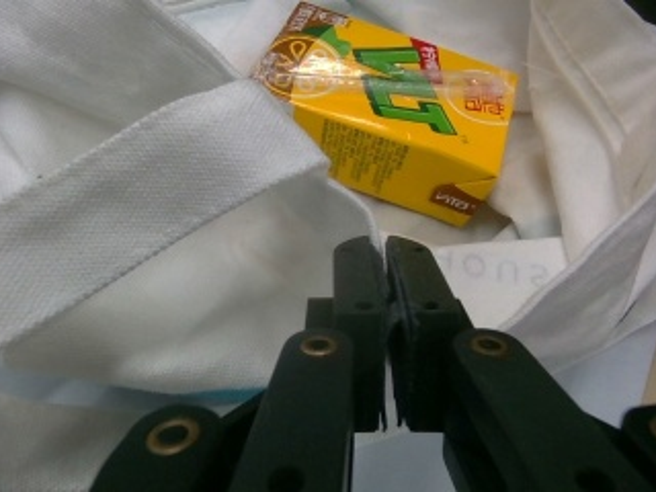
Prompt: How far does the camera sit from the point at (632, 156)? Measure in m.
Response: 0.182 metres

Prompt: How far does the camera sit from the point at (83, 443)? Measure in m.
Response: 0.120 metres

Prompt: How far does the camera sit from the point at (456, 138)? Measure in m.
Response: 0.175 metres

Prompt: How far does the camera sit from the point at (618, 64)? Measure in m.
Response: 0.199 metres

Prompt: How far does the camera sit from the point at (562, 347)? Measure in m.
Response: 0.153 metres

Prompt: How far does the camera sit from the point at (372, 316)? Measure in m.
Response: 0.077 metres

